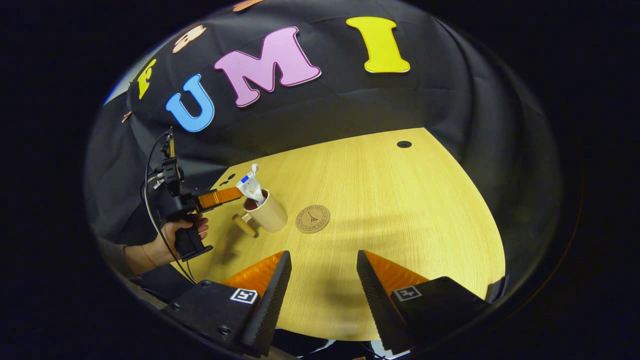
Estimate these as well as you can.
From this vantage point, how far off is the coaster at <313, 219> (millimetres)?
Around 366mm.
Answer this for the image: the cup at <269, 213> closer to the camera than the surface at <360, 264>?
Nope.
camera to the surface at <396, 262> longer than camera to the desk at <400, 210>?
Nope.
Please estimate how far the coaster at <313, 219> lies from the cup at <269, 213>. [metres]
Around 0.104m.
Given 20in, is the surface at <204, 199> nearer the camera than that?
Yep.
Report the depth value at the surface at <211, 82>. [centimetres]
Around 42.6cm.
